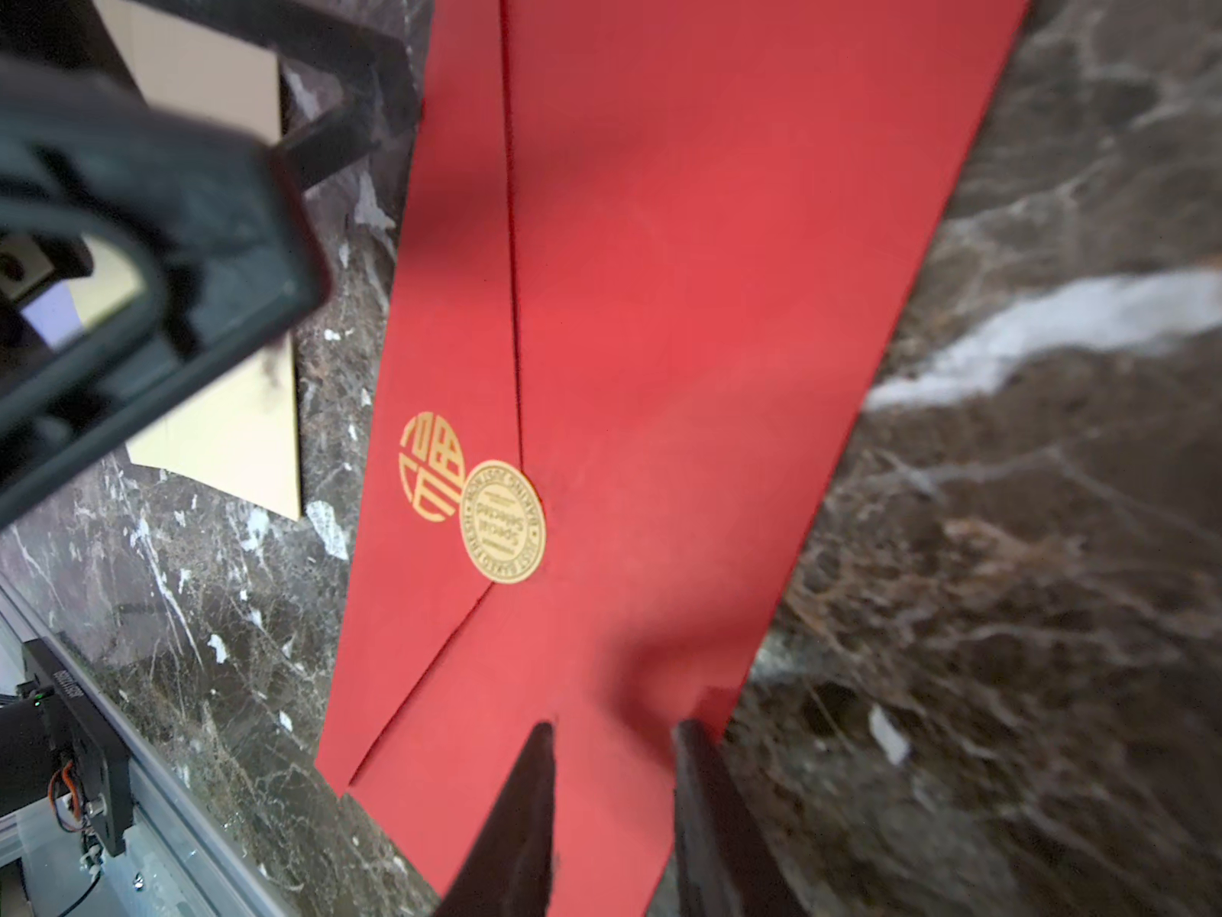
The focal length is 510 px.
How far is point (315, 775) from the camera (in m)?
0.183
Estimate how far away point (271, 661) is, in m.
0.192
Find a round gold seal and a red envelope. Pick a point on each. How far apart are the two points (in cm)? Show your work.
Round gold seal: pixel (504, 526), depth ≈ 11.7 cm
Red envelope: pixel (682, 179), depth ≈ 8.6 cm
Difference in the image plane ≈ 6.9 cm
Depth difference = 11.7 - 8.6 = 3.1 cm
Straight-line distance = √(difference in the image plane² + depth difference²) = √(6.9² + 3.1²) = 7.6 cm
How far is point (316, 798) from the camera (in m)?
0.185
